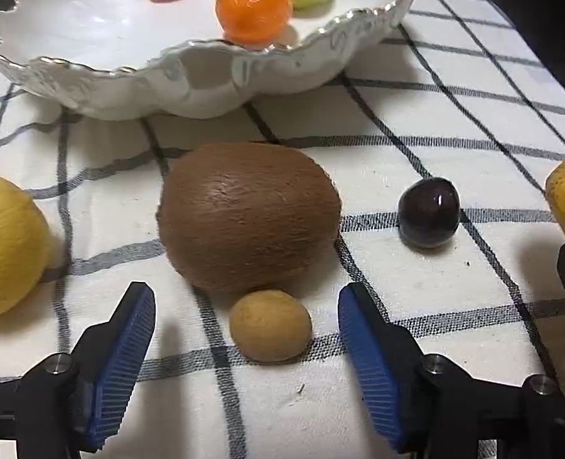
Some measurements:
The spot at pixel column 198, row 102 has a depth from the camera of 15.5 cm.
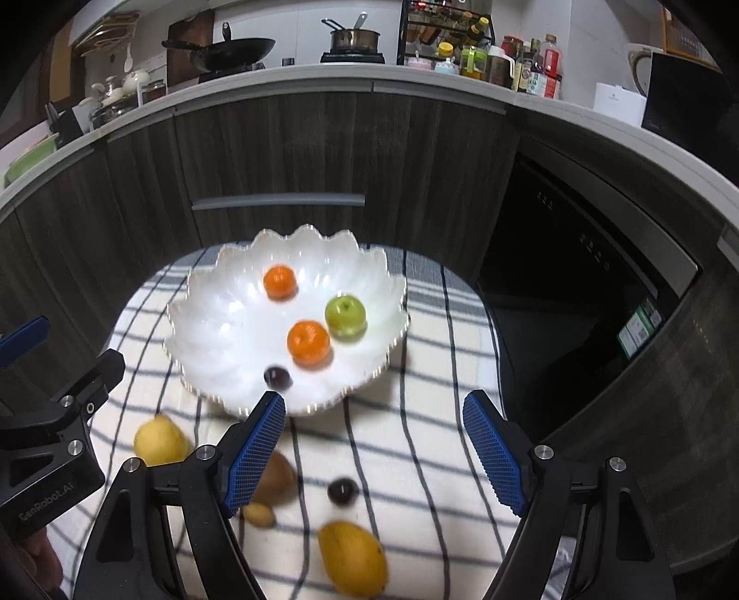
The spot at pixel column 397, row 472 has a depth from the camera of 24.3 cm.
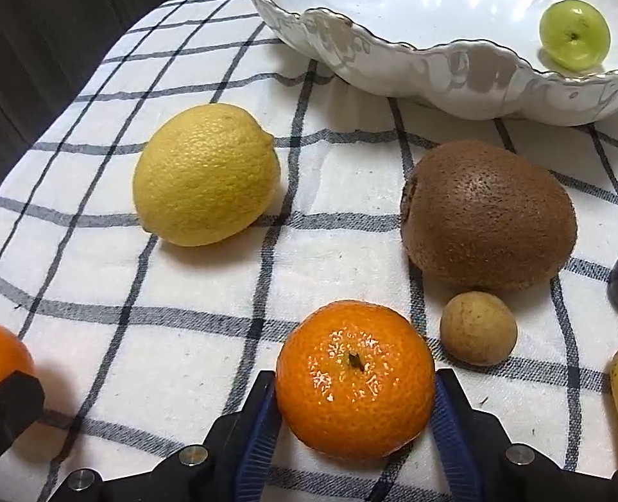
The spot at pixel column 472, row 448 has a depth from the camera of 7.4 cm.
